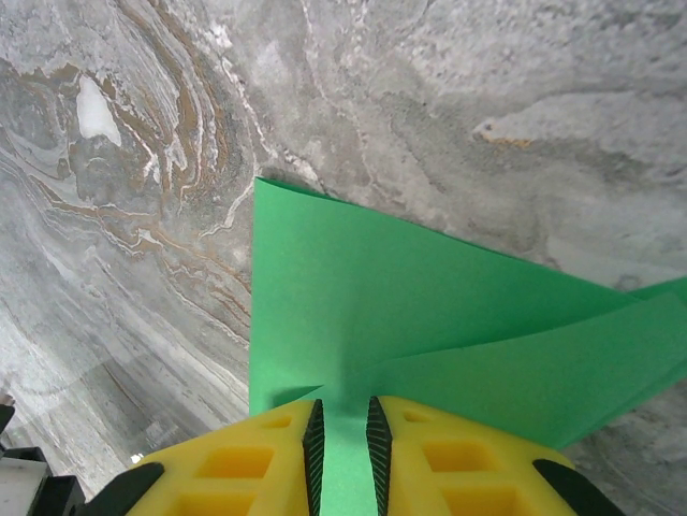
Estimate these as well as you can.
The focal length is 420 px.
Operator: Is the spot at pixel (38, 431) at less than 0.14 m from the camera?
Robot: no
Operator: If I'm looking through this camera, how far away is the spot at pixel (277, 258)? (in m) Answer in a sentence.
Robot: The estimated depth of the spot at pixel (277, 258) from the camera is 0.093 m.
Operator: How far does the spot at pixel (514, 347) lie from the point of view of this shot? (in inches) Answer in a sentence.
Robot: Looking through the camera, the spot at pixel (514, 347) is about 2.7 in away.
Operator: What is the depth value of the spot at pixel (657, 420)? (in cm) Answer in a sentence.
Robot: The spot at pixel (657, 420) lies at roughly 6.2 cm from the camera.
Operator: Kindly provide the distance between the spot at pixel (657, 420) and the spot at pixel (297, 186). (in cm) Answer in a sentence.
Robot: The spot at pixel (657, 420) and the spot at pixel (297, 186) are 7.2 cm apart.
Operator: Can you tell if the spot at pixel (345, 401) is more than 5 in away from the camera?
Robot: no
